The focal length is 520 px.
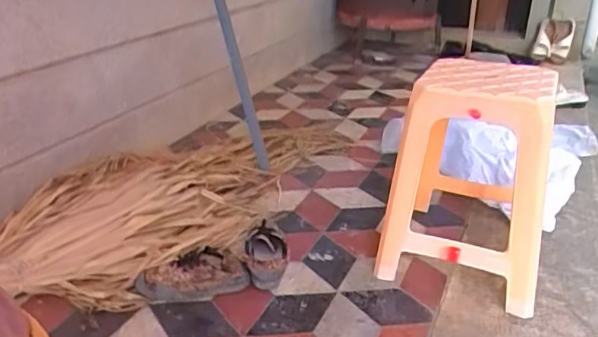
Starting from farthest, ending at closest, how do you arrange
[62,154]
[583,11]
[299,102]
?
[583,11] → [299,102] → [62,154]

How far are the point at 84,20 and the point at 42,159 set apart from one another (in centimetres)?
37.6

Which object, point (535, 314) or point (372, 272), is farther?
point (372, 272)

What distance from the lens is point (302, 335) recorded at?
1.012m

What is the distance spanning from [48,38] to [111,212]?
17.53 inches

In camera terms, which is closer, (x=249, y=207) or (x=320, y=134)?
(x=249, y=207)

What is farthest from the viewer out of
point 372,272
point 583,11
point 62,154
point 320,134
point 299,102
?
point 583,11

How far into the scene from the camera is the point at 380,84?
2.219 meters

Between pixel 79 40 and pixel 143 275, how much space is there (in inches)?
24.71

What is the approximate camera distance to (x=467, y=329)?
1.003m

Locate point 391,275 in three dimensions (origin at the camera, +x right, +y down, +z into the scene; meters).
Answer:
(0.208, 0.240, 1.180)

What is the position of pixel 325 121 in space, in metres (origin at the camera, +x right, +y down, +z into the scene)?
(0.095, -0.170, 1.906)

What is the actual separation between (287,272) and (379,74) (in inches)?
52.12

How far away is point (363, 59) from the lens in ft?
7.662

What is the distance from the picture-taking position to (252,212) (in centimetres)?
142.4

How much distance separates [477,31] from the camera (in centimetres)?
265.1

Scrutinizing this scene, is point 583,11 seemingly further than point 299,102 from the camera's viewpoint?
Yes

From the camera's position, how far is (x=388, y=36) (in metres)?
2.626

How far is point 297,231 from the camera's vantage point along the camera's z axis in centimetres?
135.5

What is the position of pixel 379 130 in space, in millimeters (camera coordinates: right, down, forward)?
(281, -130, 1817)

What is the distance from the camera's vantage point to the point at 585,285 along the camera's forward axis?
1123mm

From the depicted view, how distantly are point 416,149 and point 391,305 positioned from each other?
1.182ft

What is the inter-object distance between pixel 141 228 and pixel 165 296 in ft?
0.742
